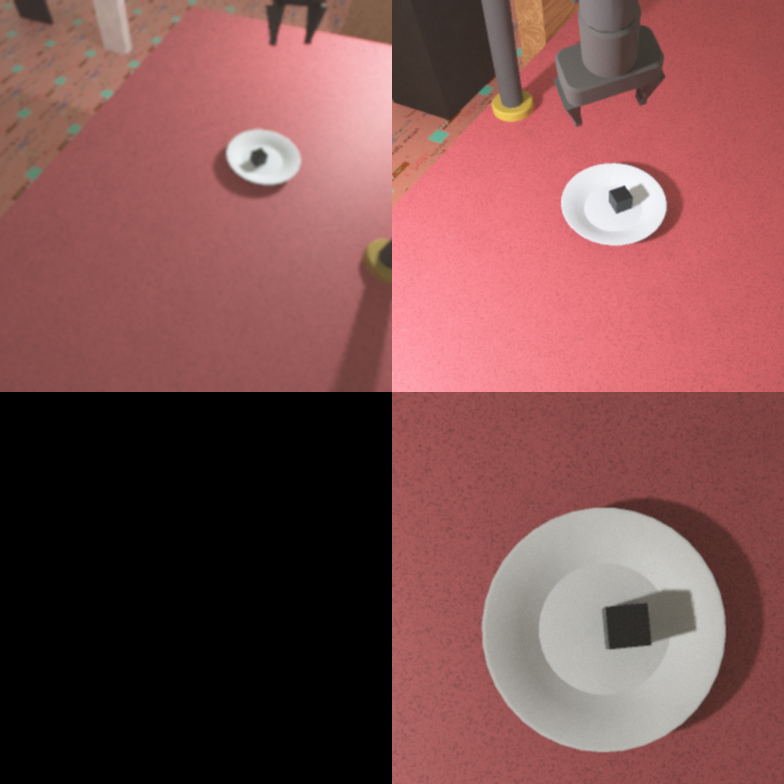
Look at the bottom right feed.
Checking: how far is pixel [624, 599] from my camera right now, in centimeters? 39.2 centimeters
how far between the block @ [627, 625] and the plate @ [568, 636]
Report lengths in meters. 0.053 meters
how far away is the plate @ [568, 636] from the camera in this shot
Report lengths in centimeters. 38.6 centimeters
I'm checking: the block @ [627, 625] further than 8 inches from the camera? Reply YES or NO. YES
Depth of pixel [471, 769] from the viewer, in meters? 0.377 meters
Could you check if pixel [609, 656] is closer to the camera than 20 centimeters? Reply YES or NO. NO
